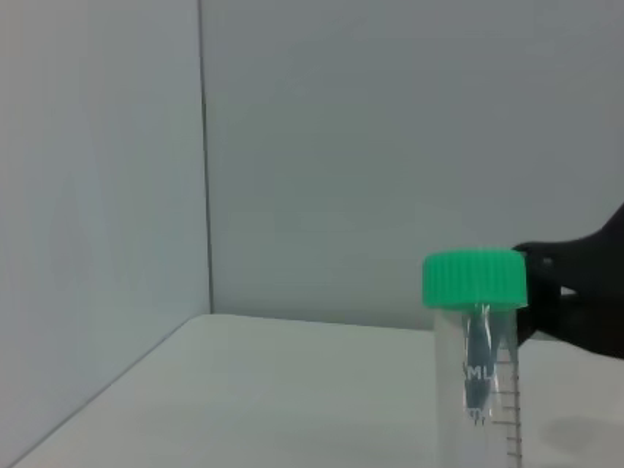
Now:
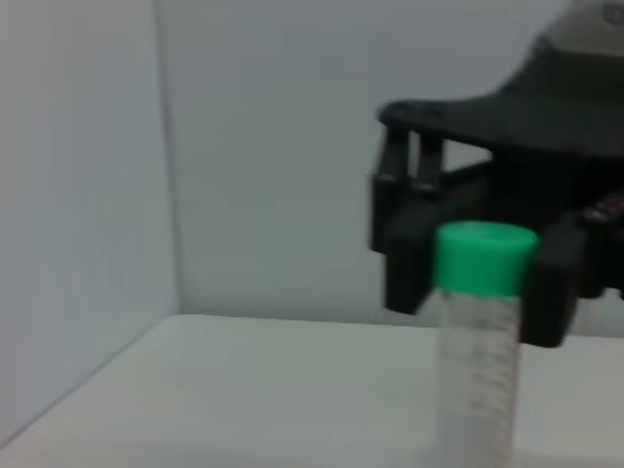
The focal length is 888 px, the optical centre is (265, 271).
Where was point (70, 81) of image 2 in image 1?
[105, 75]
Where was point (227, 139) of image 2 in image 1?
[260, 135]
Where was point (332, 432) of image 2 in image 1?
[372, 440]
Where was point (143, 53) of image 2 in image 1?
[178, 46]
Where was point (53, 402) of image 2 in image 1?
[84, 405]
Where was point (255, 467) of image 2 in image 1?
out of view
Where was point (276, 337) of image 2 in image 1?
[309, 338]
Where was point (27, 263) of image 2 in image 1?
[60, 264]
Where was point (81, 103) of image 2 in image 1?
[115, 98]
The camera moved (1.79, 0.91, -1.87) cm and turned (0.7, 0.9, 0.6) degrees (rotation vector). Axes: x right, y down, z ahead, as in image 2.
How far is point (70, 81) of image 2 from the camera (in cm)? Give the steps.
In image 1: (105, 75)
Lens distortion: small
Without the rotation = (105, 75) rotated by (-0.7, -0.9, -0.6) degrees = (89, 88)
Disparity in x = 89 − 70 = 19 px
Pixels from centre = 89 − 265 = -176 px
Depth = (focal length × move right − pixels from centre × move ahead) ÷ disparity = (888 × 1.79 − (-176) × (-1.87)) ÷ 19 = (1589.52 − 329.12) ÷ 19 = 1260.4 ÷ 19 = 66.3 cm
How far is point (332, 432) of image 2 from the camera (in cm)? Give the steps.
In image 1: (372, 440)
Lens distortion: small
Without the rotation = (372, 440) rotated by (-0.7, -0.9, -0.6) degrees = (360, 450)
Disparity in x = 360 − 332 = 28 px
Pixels from centre = 360 − 265 = 95 px
Depth = (focal length × move right − pixels from centre × move ahead) ÷ disparity = (888 × 1.79 − 95 × (-1.87)) ÷ 28 = (1589.52 − (-177.65)) ÷ 28 = 1767.17 ÷ 28 = 63.1 cm
